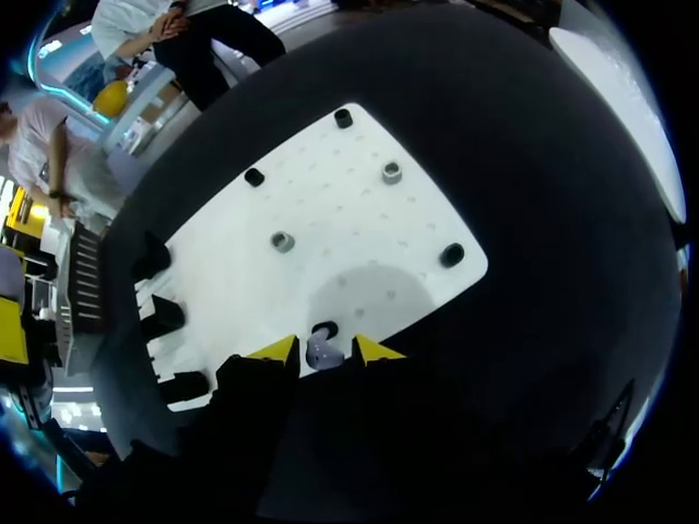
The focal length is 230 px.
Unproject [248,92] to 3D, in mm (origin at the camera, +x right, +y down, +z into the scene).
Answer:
(-106, -197, 214)

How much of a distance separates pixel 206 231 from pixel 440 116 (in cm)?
20.5

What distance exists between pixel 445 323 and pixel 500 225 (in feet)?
0.222

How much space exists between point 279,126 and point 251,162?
0.041m

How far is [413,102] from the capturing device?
0.481ft

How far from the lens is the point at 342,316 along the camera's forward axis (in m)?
0.124

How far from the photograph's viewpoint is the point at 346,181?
14.0cm

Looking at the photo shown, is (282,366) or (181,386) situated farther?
(181,386)

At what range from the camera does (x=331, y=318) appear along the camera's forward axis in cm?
12.6

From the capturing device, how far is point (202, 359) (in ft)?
0.481

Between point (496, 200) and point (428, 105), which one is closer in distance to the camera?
point (496, 200)

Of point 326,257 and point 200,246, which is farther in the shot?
point 200,246

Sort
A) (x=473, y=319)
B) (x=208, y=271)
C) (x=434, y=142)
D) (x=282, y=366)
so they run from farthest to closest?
(x=208, y=271) → (x=434, y=142) → (x=473, y=319) → (x=282, y=366)

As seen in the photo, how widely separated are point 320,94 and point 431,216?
154 mm

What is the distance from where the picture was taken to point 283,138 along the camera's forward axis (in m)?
0.173

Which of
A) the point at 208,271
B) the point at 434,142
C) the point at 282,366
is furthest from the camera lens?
the point at 208,271

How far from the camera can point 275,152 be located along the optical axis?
0.542 ft

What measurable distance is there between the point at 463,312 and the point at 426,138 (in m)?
0.116

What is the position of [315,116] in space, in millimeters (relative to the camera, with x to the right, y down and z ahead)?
(-17, -117, 169)

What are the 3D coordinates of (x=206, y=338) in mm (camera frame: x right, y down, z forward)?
(-98, 64, 149)

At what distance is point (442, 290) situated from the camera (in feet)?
0.365

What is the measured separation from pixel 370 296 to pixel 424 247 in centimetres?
3.9

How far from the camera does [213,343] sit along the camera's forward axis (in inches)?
5.76
